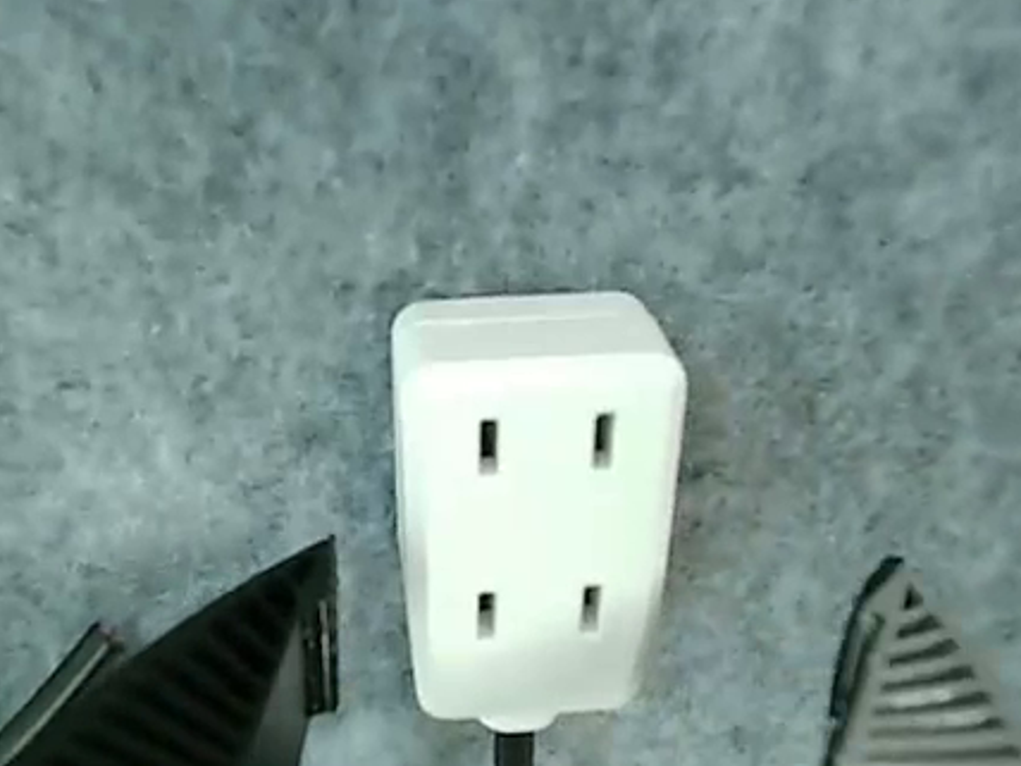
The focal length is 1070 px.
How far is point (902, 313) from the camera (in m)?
0.129
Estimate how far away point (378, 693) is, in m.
0.152
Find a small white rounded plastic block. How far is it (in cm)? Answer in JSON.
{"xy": [540, 406], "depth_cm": 10.8}
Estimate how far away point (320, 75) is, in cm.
10.9
